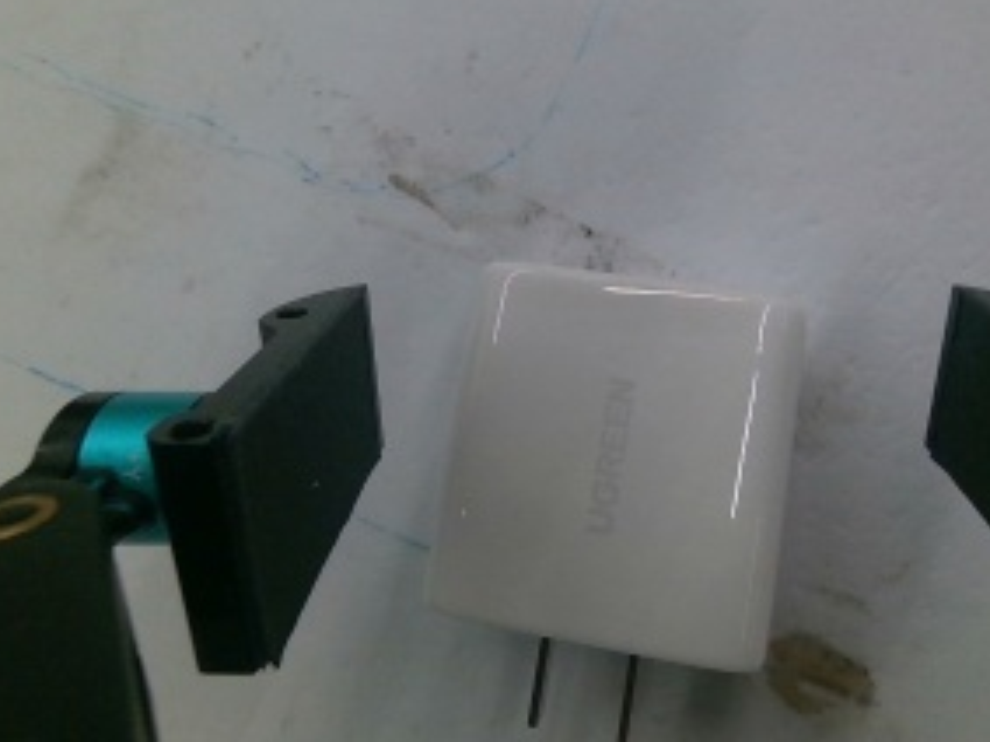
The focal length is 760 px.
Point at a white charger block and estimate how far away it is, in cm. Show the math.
Position in the image: (610, 526)
Opposite edges: (592, 640), (652, 281)
Size in pixels = √((652 - 592)² + (640 - 281)²) = 364 px
Physical size ≈ 4.9 cm
Distance = focal length · physical size / size in pixels = 760 · 4.9 / 364 = 10.2 cm
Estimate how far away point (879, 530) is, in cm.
12.2
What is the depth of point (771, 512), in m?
0.102
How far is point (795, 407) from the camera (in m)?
0.105
